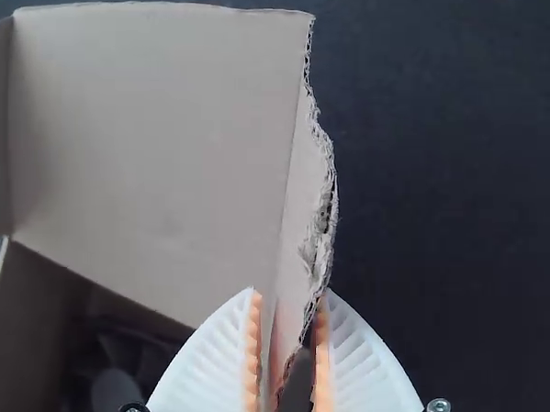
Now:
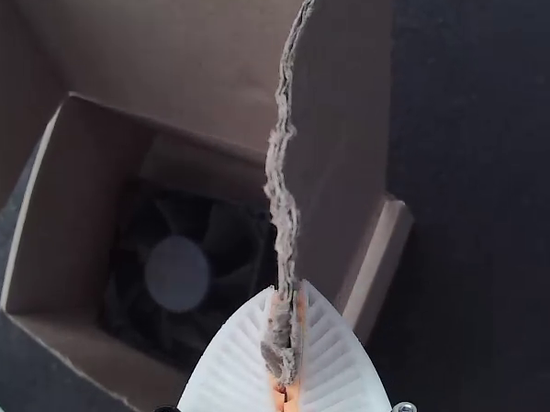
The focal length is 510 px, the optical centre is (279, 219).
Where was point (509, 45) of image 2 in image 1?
[410, 149]
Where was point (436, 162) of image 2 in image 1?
[339, 280]
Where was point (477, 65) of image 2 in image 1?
[377, 176]
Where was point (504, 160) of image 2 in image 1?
[408, 268]
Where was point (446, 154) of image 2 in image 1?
[349, 271]
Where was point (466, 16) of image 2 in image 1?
[366, 126]
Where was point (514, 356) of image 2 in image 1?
out of view
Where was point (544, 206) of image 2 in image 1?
[453, 308]
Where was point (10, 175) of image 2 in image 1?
out of view
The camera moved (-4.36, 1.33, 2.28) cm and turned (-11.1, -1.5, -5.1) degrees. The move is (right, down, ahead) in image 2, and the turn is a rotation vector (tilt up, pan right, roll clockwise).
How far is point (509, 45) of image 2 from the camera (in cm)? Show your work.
Same point in image 1: (410, 149)
Lens distortion: too large to triangulate
Estimated depth ≈ 24.8 cm
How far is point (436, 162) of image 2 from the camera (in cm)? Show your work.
Same point in image 1: (339, 280)
Lens distortion: too large to triangulate
Estimated depth ≈ 25.7 cm
